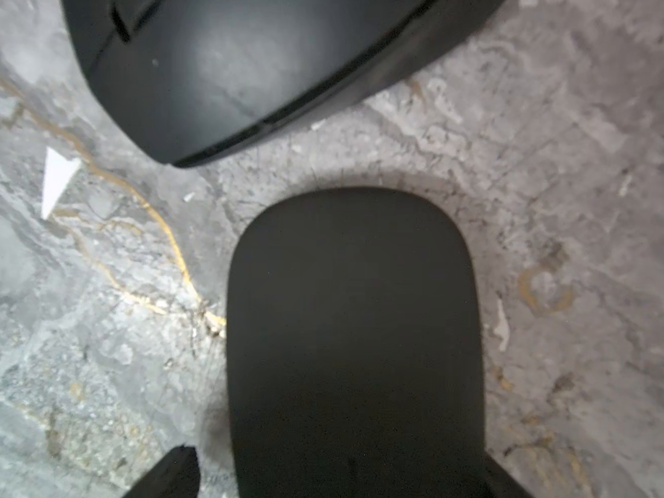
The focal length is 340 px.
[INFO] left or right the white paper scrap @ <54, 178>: left
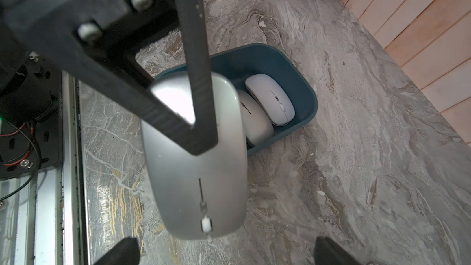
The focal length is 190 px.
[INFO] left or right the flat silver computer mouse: left
